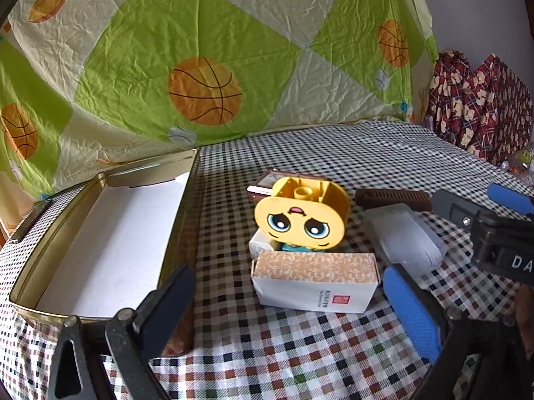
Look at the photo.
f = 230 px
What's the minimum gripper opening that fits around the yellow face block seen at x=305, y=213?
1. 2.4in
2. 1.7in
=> 1.
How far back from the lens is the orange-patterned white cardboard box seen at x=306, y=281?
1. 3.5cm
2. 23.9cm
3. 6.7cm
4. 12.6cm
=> 4.
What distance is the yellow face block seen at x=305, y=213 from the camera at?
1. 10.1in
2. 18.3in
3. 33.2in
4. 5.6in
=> 4.
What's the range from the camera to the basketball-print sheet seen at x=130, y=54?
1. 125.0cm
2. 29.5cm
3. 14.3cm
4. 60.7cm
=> 2.
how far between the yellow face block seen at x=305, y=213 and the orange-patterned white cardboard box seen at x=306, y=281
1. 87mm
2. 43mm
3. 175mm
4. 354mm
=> 2.
